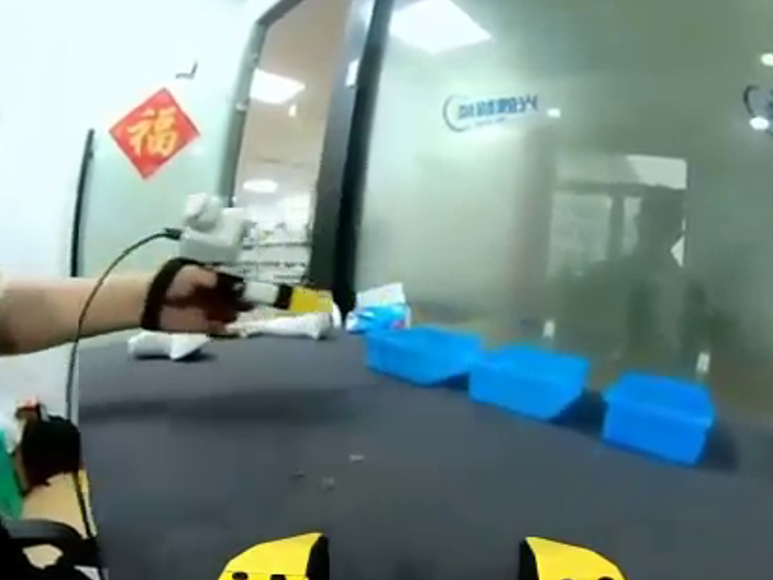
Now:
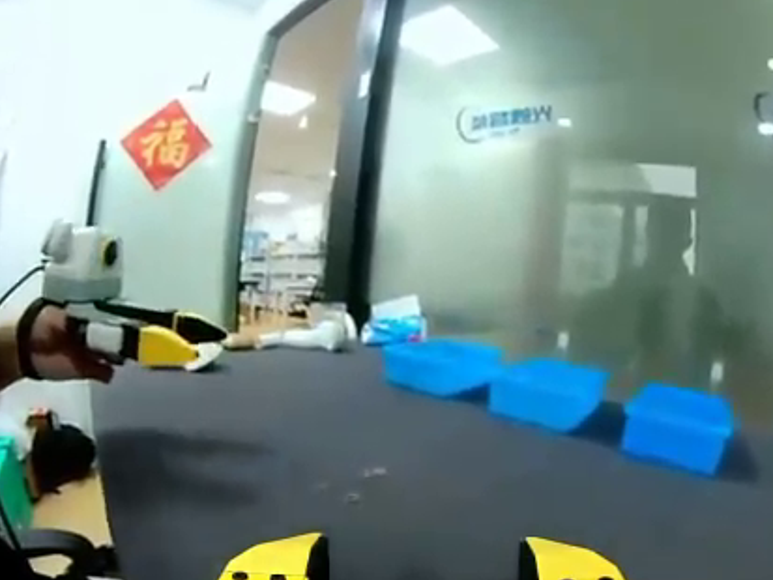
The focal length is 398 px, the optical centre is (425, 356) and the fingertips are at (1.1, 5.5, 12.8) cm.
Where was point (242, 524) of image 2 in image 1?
[224, 513]
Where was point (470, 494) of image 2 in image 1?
[450, 482]
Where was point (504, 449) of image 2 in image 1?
[485, 438]
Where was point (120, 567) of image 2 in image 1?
[105, 557]
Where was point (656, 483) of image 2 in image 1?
[636, 472]
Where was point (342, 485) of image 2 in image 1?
[318, 471]
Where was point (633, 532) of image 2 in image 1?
[616, 522]
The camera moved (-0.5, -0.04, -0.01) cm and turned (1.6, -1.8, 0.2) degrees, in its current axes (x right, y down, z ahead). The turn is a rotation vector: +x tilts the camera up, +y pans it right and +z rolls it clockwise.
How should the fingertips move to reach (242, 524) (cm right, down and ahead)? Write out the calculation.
Same point in image 1: (224, 513)
Lens distortion: too large to triangulate
Depth ≈ 21.0 cm
Right of the camera ≈ -11.3 cm
Down from the camera ≈ 10.4 cm
From the fingertips = (right, down, depth) - fingertips = (-11.3, 10.4, 21.0) - (1.1, 5.5, 12.8) = (-12.4, 4.9, 8.2) cm
Between the fingers? no
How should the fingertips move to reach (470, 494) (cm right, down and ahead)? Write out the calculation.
Same point in image 1: (450, 482)
Lens distortion: small
With the camera's turn undone = (450, 482) rotated by (-1.6, 1.8, -0.2) degrees = (463, 495)
Disparity in x = 463 - 470 = -7 px, too small to triangulate
Depth ≈ 28.1 cm
Right of the camera ≈ 3.3 cm
Down from the camera ≈ 10.3 cm
From the fingertips = (right, down, depth) - fingertips = (3.3, 10.3, 28.1) - (1.1, 5.5, 12.8) = (2.2, 4.8, 15.3) cm
Between the fingers? no
